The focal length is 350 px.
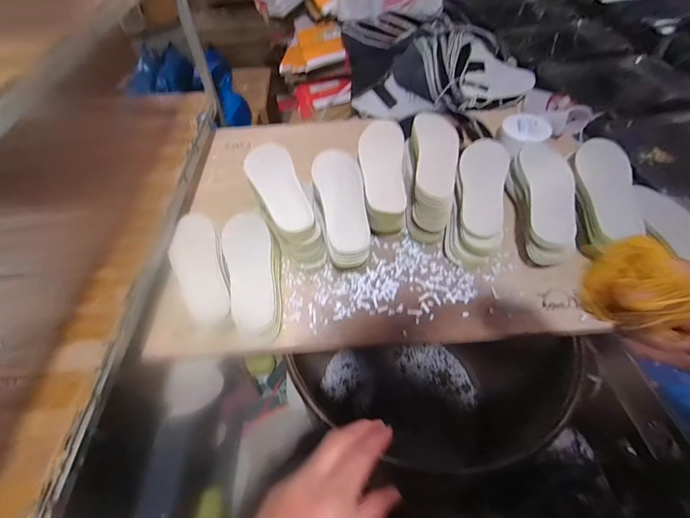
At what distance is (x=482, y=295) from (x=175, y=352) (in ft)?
1.660

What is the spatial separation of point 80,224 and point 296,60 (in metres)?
0.786

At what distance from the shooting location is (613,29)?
142.2 cm

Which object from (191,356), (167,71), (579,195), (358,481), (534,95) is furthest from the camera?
(167,71)

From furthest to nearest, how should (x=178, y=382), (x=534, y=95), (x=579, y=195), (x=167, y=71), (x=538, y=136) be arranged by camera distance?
(x=167, y=71)
(x=534, y=95)
(x=538, y=136)
(x=178, y=382)
(x=579, y=195)

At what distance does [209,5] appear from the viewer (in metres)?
2.298

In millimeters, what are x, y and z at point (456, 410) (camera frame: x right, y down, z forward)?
(336, 456, 1054)

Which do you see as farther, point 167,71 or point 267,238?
point 167,71

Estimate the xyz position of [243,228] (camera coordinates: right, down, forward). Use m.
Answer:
(-0.190, -0.058, 0.654)

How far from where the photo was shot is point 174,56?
1343mm

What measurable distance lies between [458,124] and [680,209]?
47.3 cm

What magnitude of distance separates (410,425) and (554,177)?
0.798 m

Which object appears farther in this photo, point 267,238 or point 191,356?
point 267,238

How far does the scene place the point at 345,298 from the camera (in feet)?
1.958

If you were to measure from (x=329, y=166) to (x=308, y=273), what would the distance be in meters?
0.199

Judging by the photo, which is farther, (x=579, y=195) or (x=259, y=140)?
(x=259, y=140)

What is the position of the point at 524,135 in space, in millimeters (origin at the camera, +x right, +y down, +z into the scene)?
(403, -279, 788)

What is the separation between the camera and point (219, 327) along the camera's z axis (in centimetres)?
55.7

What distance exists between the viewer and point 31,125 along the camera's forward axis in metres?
0.651

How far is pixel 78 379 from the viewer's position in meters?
0.458

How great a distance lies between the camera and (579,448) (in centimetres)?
57.2

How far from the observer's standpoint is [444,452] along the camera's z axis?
39.69 inches

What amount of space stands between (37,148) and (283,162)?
0.470m
